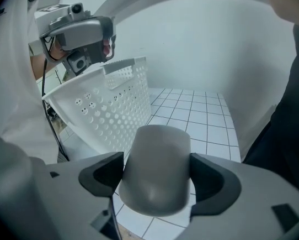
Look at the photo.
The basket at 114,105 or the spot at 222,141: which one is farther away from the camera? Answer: That's the spot at 222,141.
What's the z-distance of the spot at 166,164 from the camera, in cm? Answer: That's 6.6 cm.
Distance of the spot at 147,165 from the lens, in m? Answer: Around 0.068 m.
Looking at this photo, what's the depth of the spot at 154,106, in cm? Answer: Roughly 37.9 cm from the viewpoint.
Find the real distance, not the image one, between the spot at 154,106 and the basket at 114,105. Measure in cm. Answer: About 24.5 cm.
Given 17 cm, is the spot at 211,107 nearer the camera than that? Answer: no
